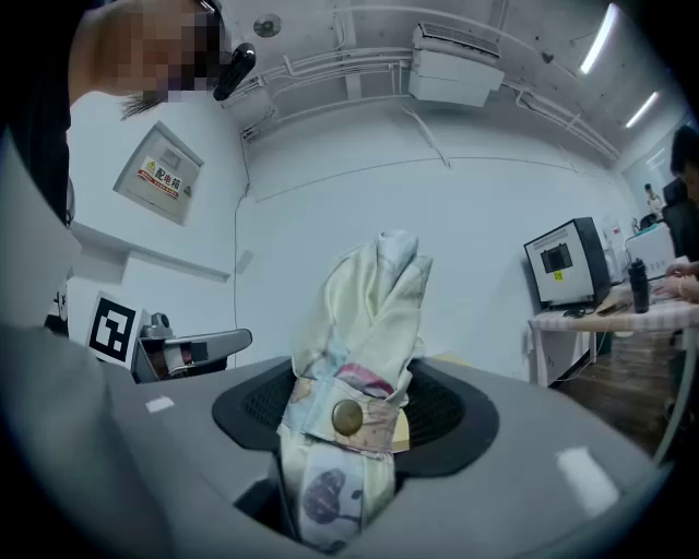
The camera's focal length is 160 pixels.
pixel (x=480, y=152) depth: 110.5 cm.
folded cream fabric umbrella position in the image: (x=367, y=316)
